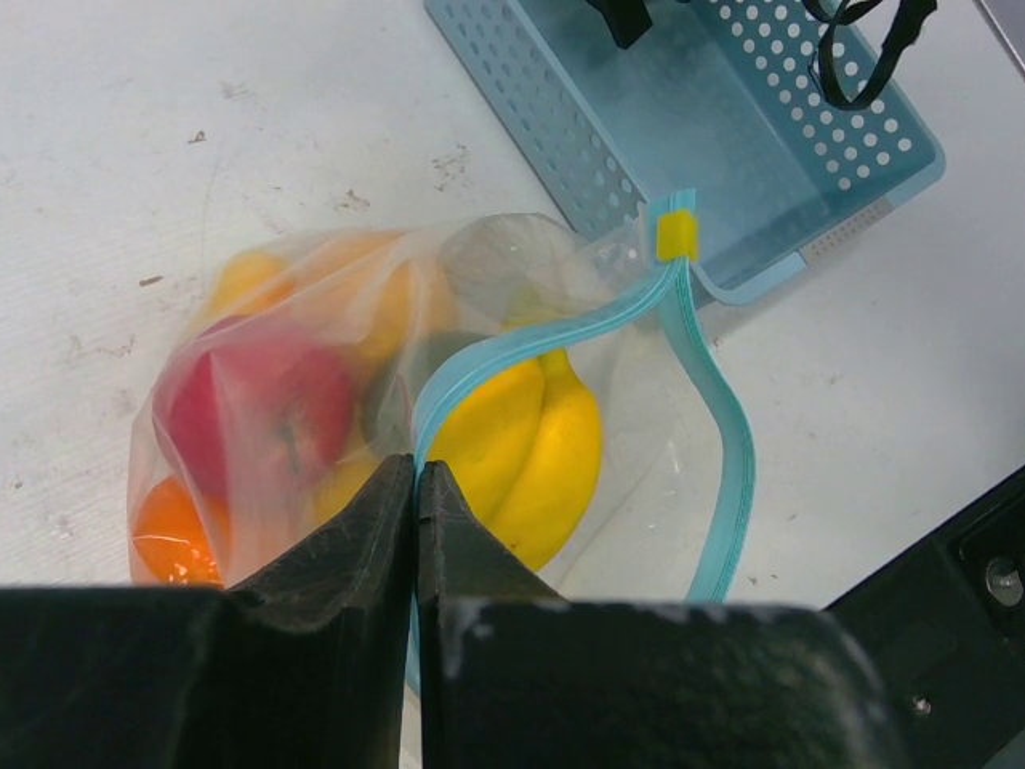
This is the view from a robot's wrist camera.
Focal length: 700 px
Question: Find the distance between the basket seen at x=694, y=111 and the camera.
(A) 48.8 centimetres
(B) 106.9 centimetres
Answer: (A) 48.8 centimetres

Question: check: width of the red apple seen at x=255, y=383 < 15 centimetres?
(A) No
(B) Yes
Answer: (B) Yes

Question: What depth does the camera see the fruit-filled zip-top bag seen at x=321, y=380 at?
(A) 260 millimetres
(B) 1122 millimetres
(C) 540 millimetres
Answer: (A) 260 millimetres

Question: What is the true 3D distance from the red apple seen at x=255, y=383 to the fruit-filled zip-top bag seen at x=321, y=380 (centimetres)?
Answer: 2.4 centimetres.

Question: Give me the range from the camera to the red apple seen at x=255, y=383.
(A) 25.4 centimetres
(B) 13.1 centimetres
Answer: (A) 25.4 centimetres

